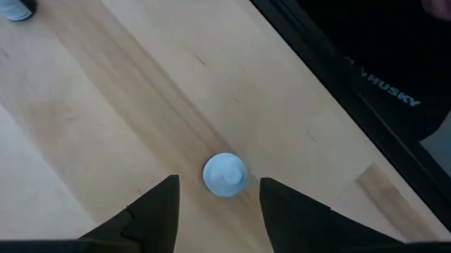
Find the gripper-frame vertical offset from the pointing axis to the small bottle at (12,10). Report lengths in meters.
up 0.073
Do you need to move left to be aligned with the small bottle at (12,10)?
yes
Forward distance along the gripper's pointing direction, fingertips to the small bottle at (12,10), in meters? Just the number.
0.047
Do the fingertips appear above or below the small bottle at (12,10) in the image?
below
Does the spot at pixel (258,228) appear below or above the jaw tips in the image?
below
